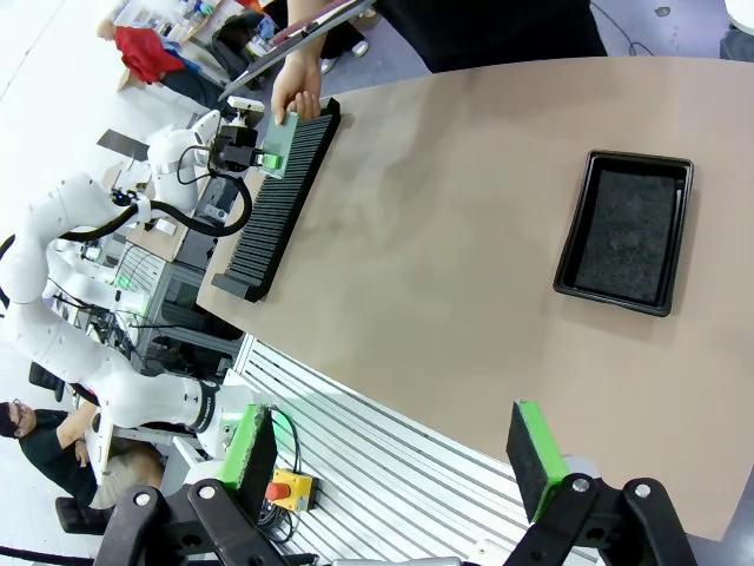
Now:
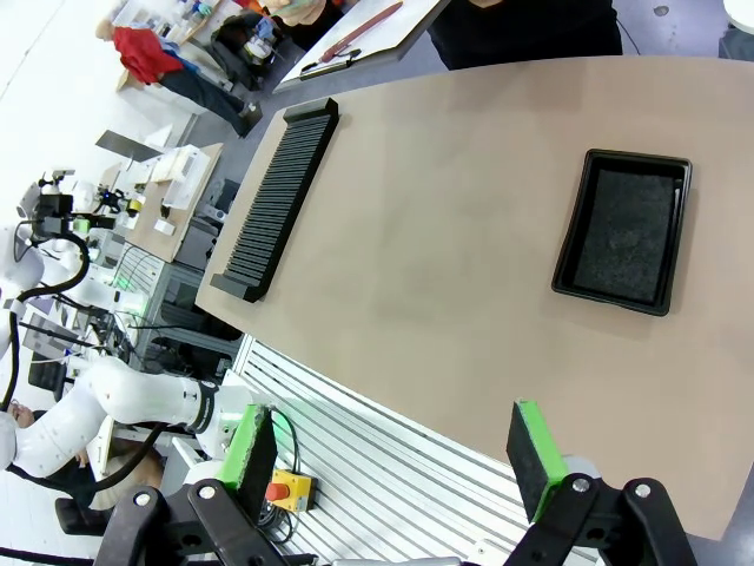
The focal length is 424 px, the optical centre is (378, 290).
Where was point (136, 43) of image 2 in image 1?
[137, 42]
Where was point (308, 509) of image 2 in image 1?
[308, 509]
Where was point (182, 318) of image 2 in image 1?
[183, 318]
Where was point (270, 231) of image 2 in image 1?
[272, 231]
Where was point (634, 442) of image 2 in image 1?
[635, 443]
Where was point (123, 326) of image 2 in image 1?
[124, 325]
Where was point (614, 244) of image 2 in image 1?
[615, 245]
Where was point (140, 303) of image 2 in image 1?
[141, 302]
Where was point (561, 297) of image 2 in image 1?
[562, 297]
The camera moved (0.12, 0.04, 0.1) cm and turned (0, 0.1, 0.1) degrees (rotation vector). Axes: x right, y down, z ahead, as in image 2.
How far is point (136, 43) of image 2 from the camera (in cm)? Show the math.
In image 1: (137, 42)
Lens distortion: too large to triangulate
Estimated depth ≈ 249.4 cm
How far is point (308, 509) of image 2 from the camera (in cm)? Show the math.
In image 1: (308, 509)
Lens distortion: too large to triangulate
Estimated depth ≈ 80.5 cm
